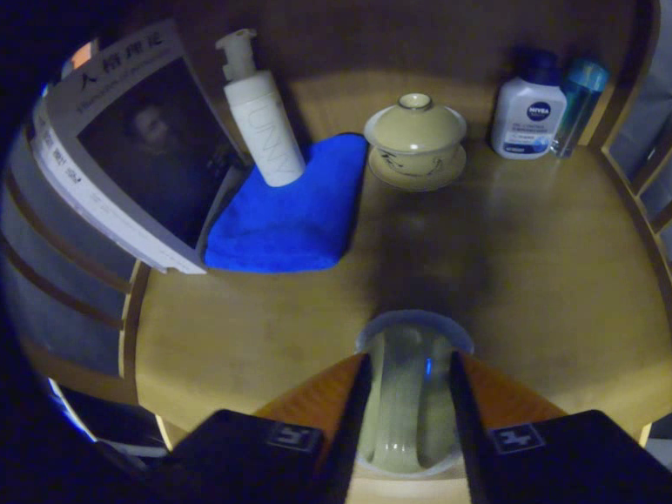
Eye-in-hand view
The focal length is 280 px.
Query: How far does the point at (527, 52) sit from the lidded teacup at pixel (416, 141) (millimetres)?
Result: 132 millimetres
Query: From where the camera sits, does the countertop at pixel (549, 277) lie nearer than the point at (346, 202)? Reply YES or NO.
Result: YES
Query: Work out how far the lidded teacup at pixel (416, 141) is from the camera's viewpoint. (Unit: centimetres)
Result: 18 centimetres
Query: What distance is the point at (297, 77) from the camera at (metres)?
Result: 0.20 metres
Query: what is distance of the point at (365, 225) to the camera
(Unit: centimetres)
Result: 21 centimetres
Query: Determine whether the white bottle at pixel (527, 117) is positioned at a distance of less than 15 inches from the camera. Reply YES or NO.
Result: YES
